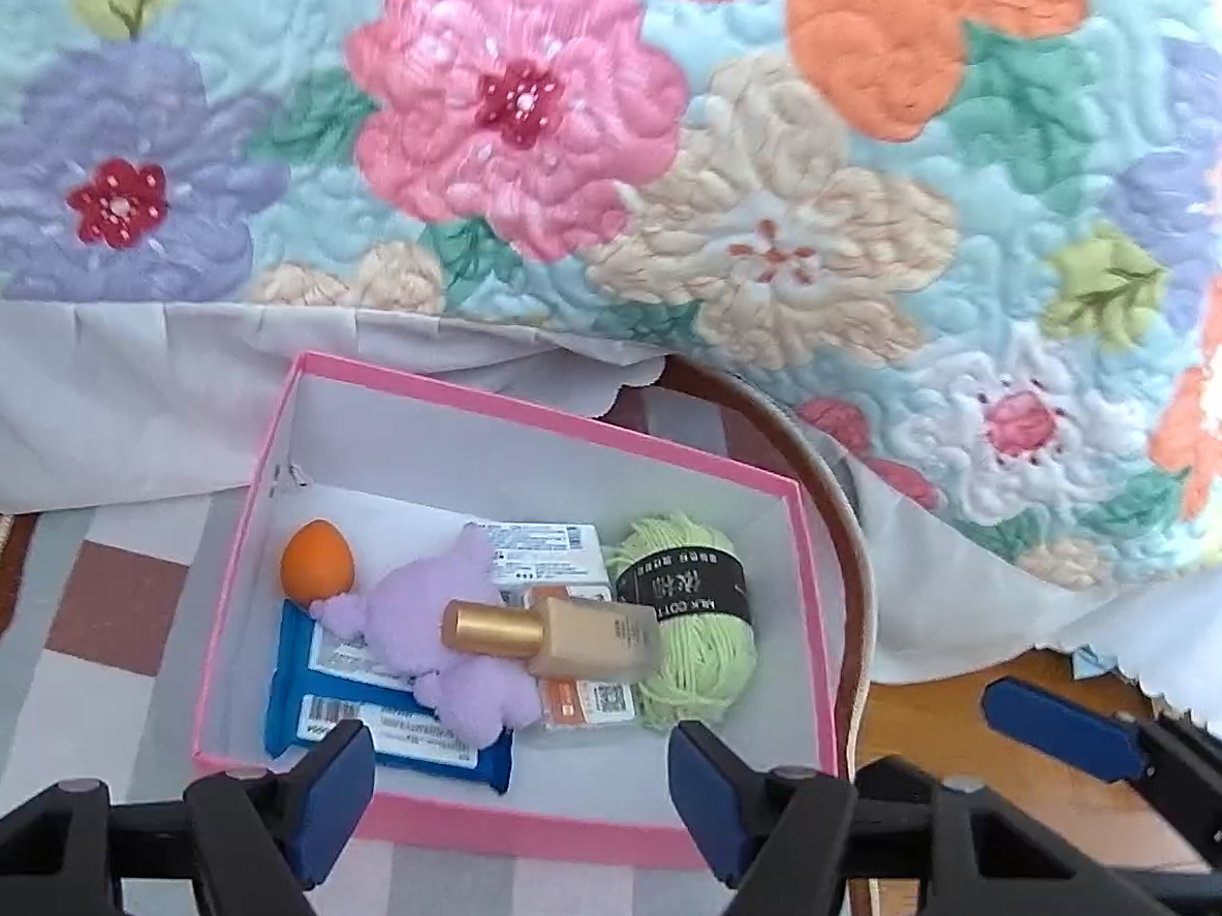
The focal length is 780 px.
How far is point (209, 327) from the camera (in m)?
0.35
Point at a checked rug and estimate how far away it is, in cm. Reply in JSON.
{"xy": [115, 623], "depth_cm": 36.7}
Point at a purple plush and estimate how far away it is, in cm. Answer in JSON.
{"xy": [425, 623], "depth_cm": 36.9}
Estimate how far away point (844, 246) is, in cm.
28.6
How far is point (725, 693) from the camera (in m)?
0.40
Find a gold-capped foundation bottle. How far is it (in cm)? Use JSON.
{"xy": [559, 633], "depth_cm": 36.7}
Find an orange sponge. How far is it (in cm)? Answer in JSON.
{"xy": [318, 561], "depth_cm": 38.3}
